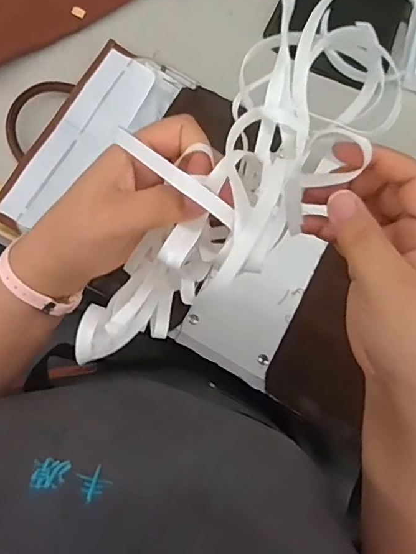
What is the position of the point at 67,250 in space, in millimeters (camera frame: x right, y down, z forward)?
(-80, -17, 277)

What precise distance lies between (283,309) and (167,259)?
0.837 ft

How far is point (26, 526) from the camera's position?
0.215 meters

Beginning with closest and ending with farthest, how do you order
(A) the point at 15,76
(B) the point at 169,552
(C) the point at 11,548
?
(C) the point at 11,548 → (B) the point at 169,552 → (A) the point at 15,76

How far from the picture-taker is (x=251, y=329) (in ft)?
1.600

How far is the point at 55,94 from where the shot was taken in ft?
1.631

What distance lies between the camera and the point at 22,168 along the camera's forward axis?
0.478 meters

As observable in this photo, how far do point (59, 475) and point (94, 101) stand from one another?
1.275ft

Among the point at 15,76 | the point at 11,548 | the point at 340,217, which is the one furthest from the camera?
the point at 15,76

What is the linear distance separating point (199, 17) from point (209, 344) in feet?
1.189

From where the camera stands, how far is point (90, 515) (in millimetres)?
230

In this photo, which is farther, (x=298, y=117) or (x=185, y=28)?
(x=185, y=28)

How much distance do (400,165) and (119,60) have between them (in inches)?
14.76

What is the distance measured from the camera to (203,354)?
468 mm

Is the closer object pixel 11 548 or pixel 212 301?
pixel 11 548

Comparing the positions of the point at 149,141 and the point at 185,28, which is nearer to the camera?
the point at 149,141

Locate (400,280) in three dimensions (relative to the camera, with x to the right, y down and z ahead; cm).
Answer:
(9.0, 0.0, 24.5)

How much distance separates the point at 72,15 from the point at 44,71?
8.2 cm

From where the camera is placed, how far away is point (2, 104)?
0.496 meters

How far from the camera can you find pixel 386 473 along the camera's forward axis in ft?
1.014

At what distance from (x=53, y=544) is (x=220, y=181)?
0.583 ft

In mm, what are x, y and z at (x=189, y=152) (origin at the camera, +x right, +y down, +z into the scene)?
(-11, -70, 268)

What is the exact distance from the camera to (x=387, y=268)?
246mm
